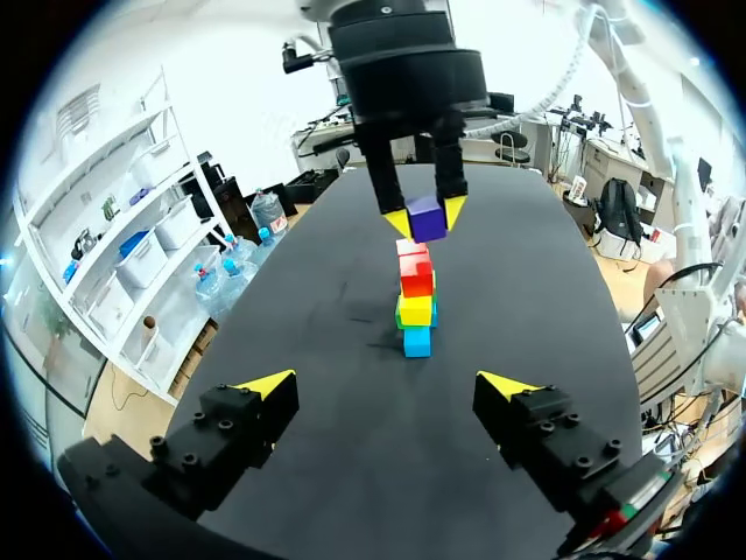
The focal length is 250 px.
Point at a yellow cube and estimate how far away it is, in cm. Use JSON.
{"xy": [415, 309], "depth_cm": 24.1}
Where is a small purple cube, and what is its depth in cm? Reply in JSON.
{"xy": [426, 210], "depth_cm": 19.7}
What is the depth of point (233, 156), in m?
1.804
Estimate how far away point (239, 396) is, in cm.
6.7
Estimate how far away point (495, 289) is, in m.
0.346
